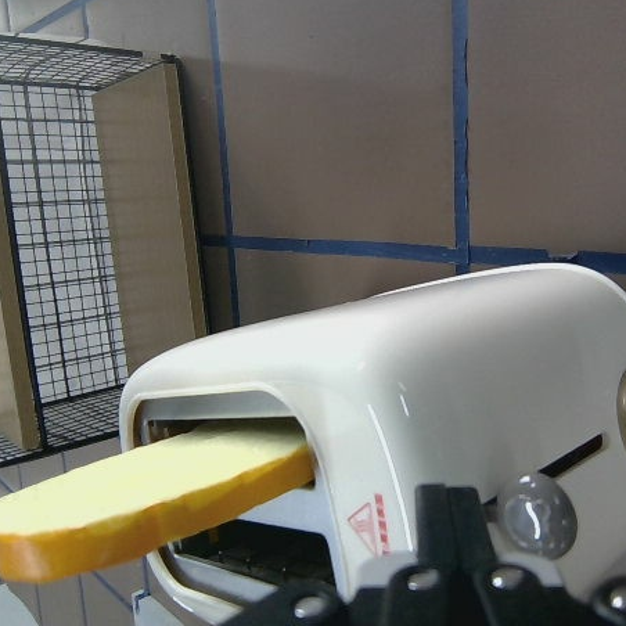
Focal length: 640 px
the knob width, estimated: 2.3 cm
